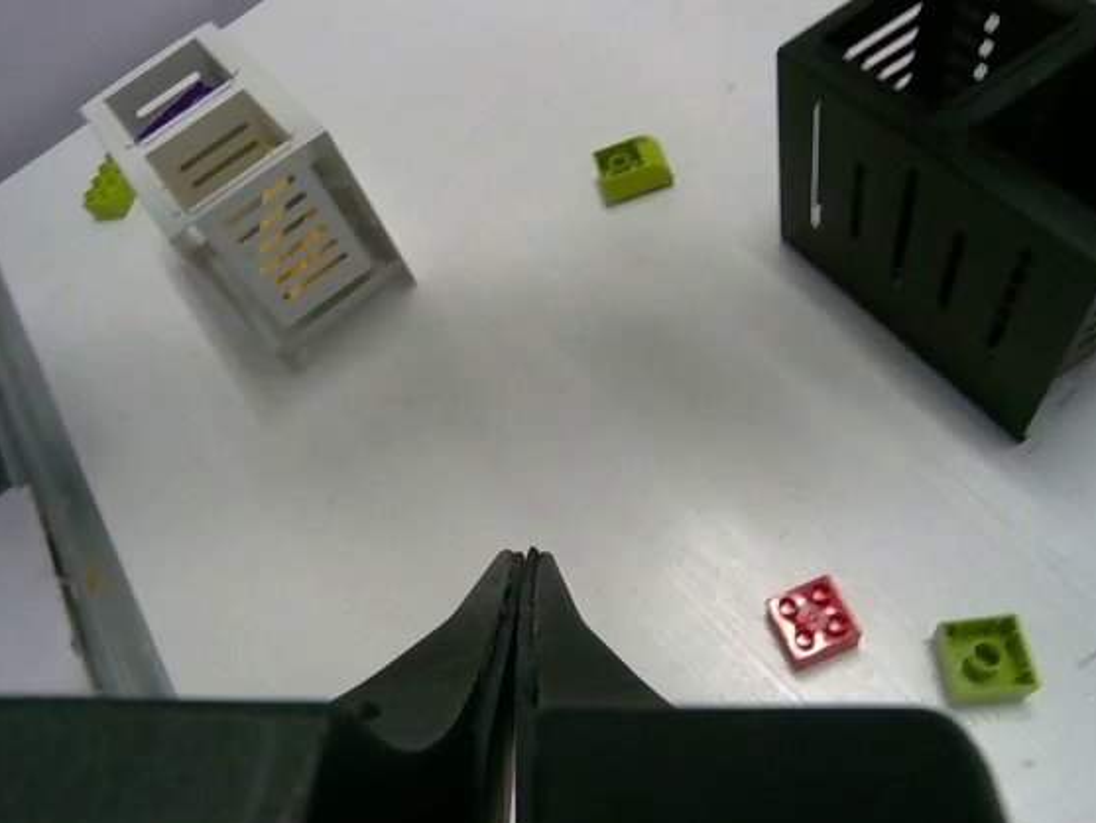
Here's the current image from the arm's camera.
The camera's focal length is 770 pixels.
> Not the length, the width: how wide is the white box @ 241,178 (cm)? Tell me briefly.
It's about 10.4 centimetres across.
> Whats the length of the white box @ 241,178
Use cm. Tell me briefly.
Maybe 21.1 centimetres.
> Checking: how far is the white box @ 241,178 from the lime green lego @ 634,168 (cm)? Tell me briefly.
approx 25.3 centimetres
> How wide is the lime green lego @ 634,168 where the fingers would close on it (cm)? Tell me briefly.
About 4.5 centimetres across.
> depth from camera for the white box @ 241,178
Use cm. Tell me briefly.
Roughly 42.8 centimetres.
